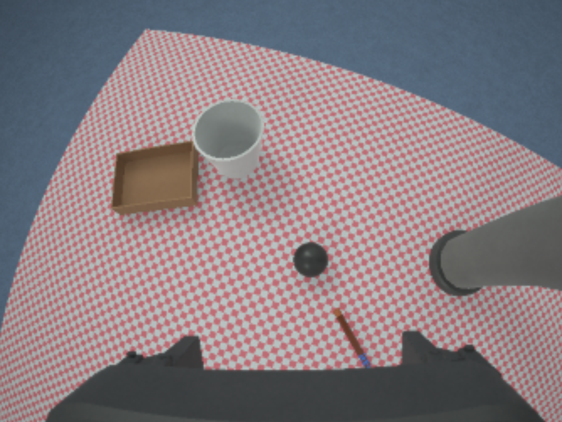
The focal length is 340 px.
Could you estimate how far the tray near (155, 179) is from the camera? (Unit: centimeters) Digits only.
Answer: 45.8
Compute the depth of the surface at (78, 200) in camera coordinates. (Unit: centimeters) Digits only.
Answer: 45.8
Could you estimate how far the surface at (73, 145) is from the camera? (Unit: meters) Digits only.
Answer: 0.490
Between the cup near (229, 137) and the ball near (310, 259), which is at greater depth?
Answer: cup
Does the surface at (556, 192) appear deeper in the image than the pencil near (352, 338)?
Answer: yep
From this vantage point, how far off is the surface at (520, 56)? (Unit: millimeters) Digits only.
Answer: 1587
